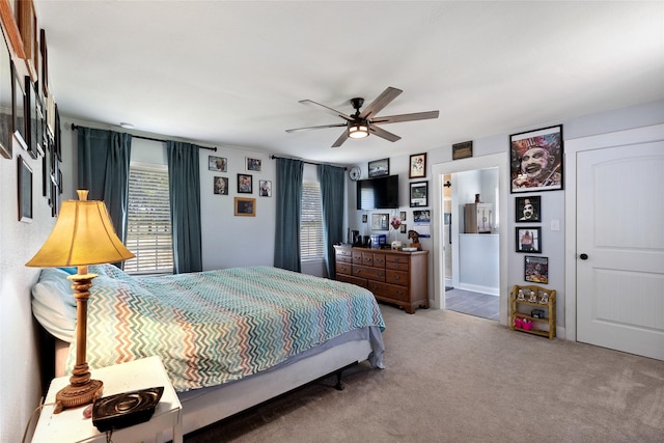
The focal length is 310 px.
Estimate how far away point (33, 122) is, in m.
1.365
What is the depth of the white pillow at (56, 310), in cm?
156.0
